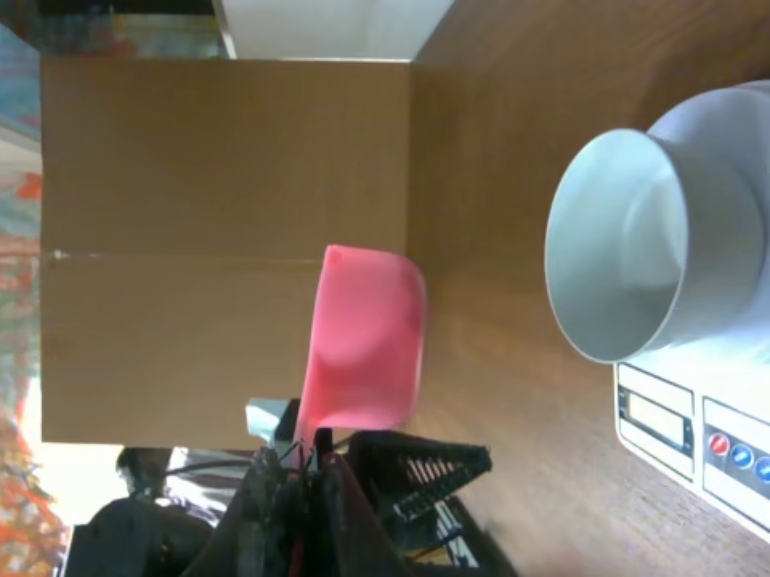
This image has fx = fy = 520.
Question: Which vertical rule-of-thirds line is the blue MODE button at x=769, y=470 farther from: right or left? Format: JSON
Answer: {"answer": "left"}

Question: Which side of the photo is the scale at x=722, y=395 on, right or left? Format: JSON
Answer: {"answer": "right"}

